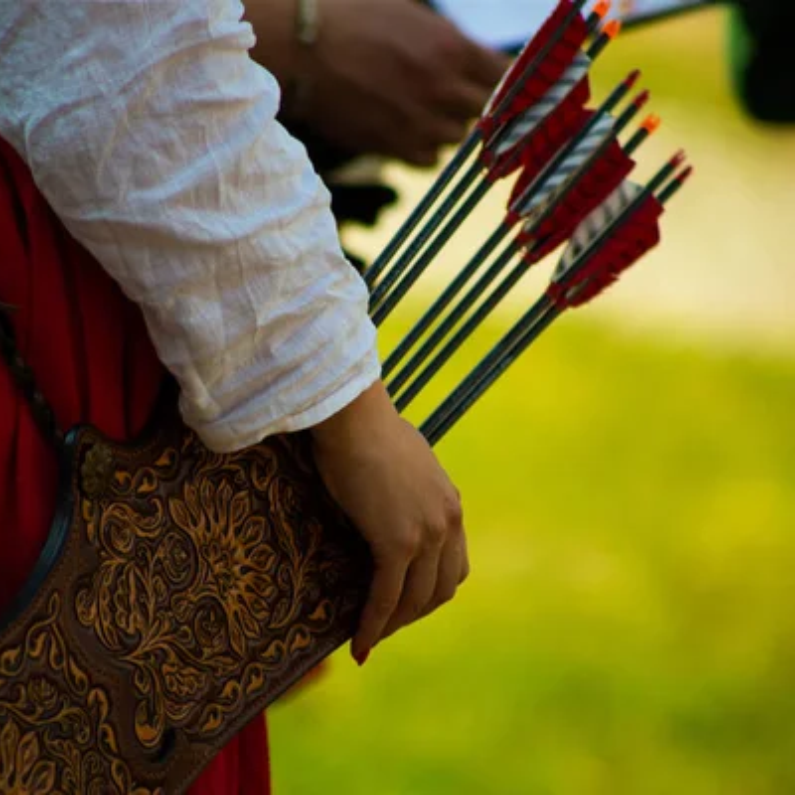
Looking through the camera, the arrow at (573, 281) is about 154 centimeters away.
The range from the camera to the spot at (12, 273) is 139 centimeters.
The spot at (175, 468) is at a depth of 141 centimeters.
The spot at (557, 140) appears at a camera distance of 151 centimeters.
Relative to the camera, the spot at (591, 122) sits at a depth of 150 centimeters.
